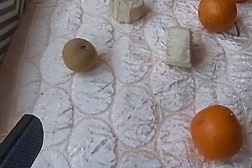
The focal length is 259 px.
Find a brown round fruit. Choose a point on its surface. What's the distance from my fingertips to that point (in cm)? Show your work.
Where the fingertips would meet: at (147, 117), depth ≈ 13.1 cm
Brown round fruit: at (79, 54), depth ≈ 17.1 cm
Forward = object depth - fingertip depth = 17.1 - 13.1 = 4.0 cm
Right of the fingertips ≈ -4.6 cm
Down from the fingertips ≈ -3.1 cm
Distance = √(forward² + right² + down²) = √(4.0² + (-4.6)² + (-3.1)²) = 6.8 cm
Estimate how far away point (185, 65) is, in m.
0.180
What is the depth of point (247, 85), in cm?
17.3
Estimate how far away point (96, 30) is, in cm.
20.9
